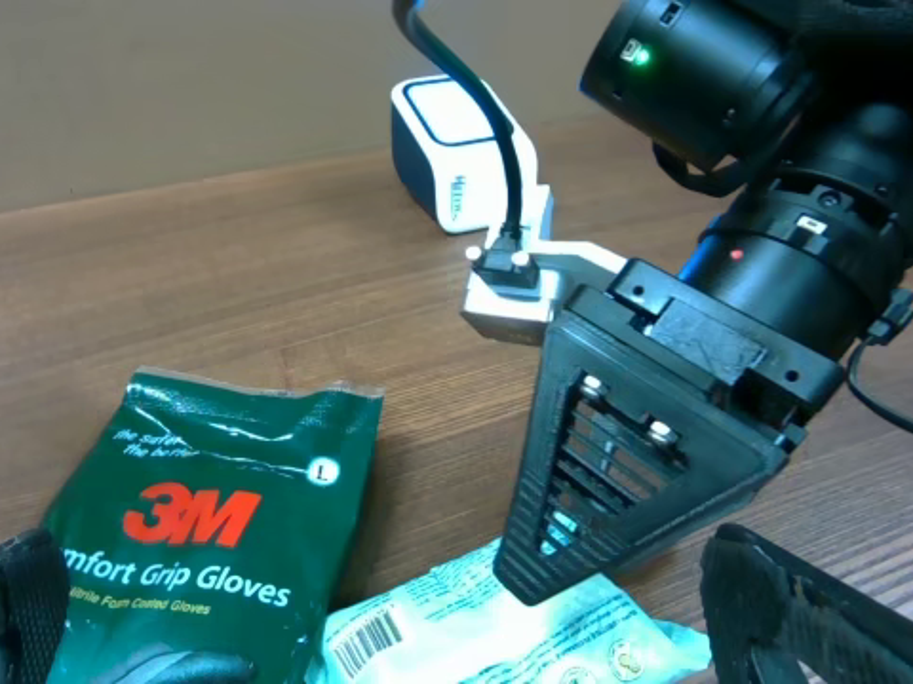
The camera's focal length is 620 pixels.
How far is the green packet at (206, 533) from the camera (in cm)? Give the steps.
Real span: about 13.2 cm
Edge pixels: (44, 521), (349, 545)
Span in pixels = sqrt((349 - 44)^2 + (545 - 521)^2) = 306 px
Depth = focal length * real span / span in pixels = 620 * 13.2 / 306 = 26.7 cm
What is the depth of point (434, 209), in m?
0.48
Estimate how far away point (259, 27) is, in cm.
52.5
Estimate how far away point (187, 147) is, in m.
0.56
